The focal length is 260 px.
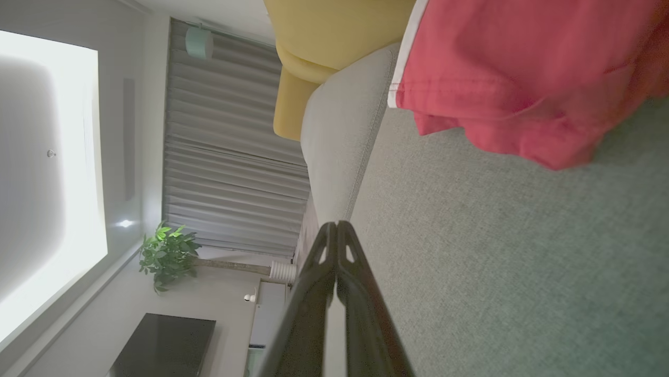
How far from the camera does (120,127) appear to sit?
121.48 inches

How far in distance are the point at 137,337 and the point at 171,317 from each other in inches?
13.65

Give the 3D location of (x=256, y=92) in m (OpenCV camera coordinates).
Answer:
(-1.016, -1.248, 3.493)

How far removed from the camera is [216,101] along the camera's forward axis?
3.473 m

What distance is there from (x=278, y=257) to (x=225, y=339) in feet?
5.542

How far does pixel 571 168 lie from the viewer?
4.63 inches

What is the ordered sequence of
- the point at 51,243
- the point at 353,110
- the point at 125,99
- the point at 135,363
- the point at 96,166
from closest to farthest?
the point at 353,110, the point at 135,363, the point at 51,243, the point at 96,166, the point at 125,99

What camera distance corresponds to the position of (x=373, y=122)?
56.4cm

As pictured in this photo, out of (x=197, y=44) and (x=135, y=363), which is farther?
(x=197, y=44)

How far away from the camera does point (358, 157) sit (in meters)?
0.591

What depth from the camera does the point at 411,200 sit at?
0.237 m

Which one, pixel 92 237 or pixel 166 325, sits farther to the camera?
pixel 92 237

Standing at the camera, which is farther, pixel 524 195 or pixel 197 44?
pixel 197 44

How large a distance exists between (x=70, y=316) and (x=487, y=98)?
3.732 meters

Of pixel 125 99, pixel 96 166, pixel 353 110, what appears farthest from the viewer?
pixel 125 99

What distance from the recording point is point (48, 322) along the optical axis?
7.272 ft

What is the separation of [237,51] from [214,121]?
924 millimetres

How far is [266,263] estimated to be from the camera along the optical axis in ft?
12.728

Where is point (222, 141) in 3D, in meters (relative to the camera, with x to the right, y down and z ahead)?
(-1.541, -0.641, 3.627)

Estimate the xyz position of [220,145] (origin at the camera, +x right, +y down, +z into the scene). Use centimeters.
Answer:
(-157.6, -59.3, 363.8)

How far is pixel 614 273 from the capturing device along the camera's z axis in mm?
93

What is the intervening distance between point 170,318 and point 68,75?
251.0 cm

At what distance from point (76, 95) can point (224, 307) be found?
2644 millimetres
